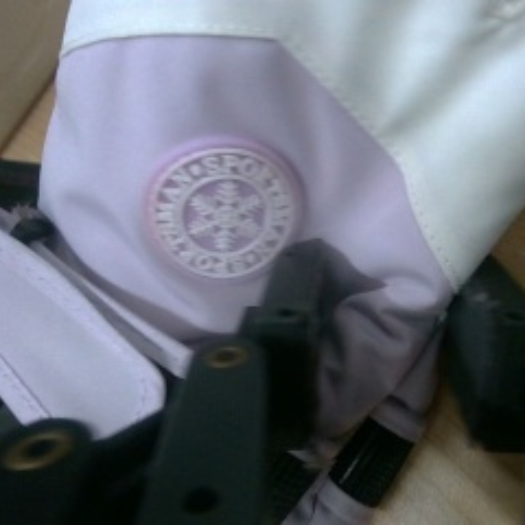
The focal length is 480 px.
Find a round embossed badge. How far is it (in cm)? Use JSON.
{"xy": [224, 193], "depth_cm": 8.8}
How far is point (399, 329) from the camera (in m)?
0.09
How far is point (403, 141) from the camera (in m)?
0.08
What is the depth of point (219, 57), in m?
0.08
